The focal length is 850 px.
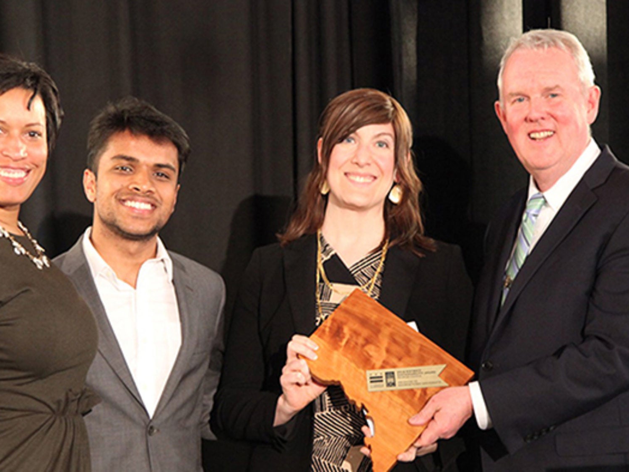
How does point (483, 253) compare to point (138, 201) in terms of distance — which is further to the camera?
point (483, 253)

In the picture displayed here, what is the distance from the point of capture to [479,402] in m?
2.21

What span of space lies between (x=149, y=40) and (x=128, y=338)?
143 centimetres

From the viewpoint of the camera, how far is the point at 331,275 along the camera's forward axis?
2.70 meters

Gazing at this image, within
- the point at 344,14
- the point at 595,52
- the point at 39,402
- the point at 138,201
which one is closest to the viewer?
the point at 39,402

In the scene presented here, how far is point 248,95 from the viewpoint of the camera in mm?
3606

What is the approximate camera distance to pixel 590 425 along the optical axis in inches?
87.0

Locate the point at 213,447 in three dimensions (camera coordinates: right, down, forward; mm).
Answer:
(-403, 841, 3375)

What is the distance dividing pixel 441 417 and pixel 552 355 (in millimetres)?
333

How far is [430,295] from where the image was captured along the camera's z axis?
268cm

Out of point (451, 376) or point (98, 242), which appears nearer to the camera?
point (451, 376)

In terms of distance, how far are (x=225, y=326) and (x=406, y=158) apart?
4.03ft

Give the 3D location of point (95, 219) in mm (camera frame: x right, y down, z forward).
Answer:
(-709, -53, 2740)

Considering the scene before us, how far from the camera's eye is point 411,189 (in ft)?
9.19

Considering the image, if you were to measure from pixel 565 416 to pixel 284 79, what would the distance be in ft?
6.78

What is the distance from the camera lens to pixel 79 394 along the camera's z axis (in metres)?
2.32

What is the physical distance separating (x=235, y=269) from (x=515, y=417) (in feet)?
5.58

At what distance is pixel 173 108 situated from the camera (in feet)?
11.5

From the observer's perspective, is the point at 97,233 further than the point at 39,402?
Yes

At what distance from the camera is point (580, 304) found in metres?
2.22

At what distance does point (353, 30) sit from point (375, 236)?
1.42 metres

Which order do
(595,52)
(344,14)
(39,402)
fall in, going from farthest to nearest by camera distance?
(344,14)
(595,52)
(39,402)

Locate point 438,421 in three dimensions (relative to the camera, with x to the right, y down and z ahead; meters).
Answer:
(0.32, 0.48, 2.22)
